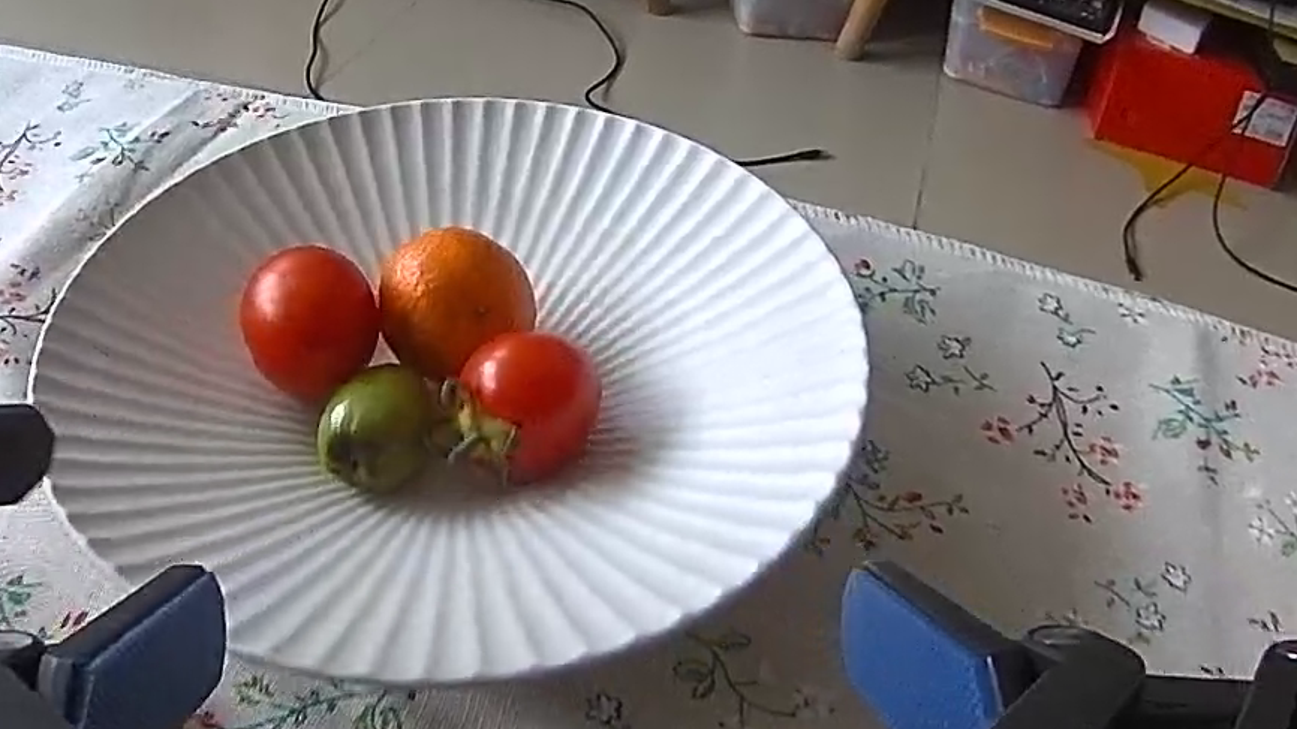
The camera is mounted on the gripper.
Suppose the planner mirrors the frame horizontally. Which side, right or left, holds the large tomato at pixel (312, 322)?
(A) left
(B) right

B

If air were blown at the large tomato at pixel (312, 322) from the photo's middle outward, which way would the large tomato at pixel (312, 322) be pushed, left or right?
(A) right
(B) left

B

